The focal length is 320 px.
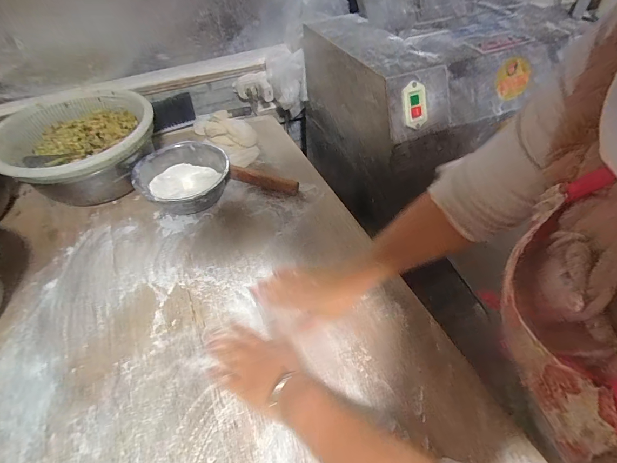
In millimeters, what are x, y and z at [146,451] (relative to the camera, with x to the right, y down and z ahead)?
(-204, 276, 406)

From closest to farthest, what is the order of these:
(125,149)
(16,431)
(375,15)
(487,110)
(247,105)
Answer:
(16,431)
(125,149)
(487,110)
(375,15)
(247,105)

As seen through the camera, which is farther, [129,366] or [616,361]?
[129,366]

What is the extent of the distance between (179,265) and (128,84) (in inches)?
19.43

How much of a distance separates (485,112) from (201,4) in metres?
0.677

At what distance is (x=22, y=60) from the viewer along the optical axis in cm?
67.1

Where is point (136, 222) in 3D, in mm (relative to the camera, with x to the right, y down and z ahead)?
(-347, -18, 653)

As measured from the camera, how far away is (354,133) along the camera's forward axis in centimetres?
72.6

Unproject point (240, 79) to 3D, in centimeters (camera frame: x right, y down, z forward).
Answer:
(-18.8, -41.7, 89.1)

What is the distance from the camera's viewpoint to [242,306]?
0.537 m

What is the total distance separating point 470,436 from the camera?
403 mm

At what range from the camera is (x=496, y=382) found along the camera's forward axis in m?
0.567

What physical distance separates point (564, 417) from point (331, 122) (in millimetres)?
711

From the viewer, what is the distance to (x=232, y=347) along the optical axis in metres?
0.483

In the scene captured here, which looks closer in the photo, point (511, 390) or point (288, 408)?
point (288, 408)

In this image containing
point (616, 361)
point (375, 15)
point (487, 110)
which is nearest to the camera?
point (616, 361)

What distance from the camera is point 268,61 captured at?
35.61 inches

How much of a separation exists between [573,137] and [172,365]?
1.762 ft

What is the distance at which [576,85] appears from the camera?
245mm

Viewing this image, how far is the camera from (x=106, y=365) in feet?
1.555

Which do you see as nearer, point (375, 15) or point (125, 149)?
point (125, 149)

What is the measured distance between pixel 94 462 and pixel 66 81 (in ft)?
2.504

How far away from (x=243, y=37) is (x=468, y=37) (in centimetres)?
54.5
